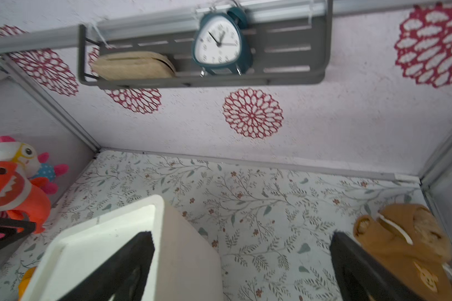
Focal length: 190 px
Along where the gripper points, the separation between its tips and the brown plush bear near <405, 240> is 15.8 cm.
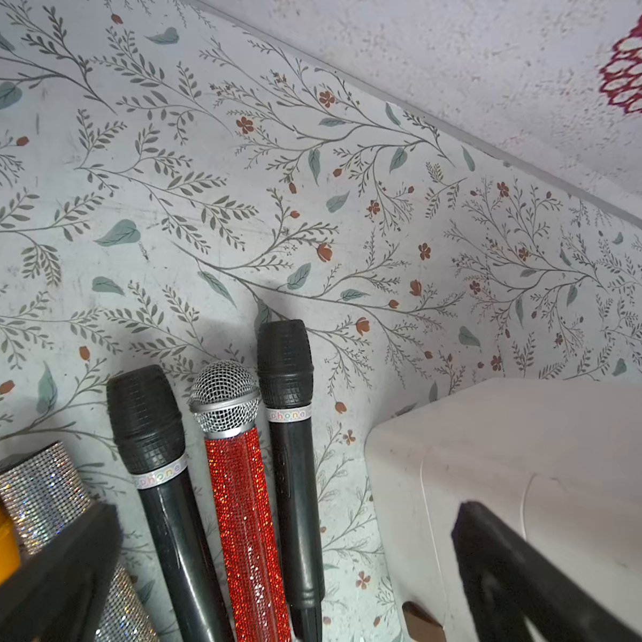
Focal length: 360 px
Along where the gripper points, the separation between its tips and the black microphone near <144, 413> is 12.3 cm.
